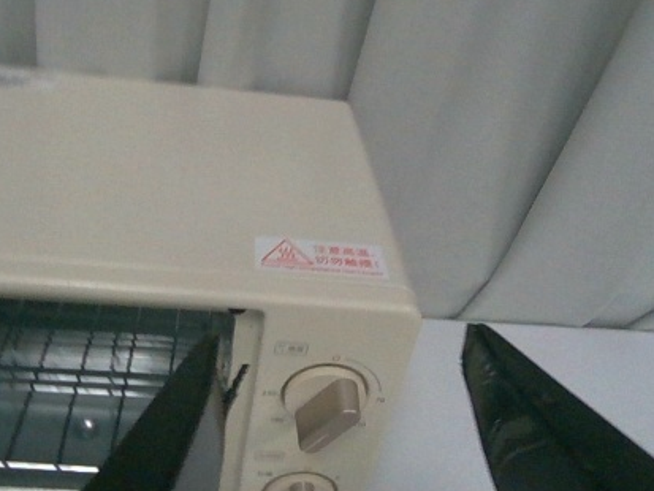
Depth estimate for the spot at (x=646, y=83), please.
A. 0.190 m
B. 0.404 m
B
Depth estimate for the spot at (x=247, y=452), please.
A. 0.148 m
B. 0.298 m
B
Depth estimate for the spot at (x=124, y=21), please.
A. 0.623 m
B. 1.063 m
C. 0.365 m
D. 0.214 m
C
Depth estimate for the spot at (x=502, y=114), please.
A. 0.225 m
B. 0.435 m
B
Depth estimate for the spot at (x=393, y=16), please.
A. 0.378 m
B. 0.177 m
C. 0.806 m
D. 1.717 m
A
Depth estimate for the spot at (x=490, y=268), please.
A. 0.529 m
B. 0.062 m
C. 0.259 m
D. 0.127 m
A
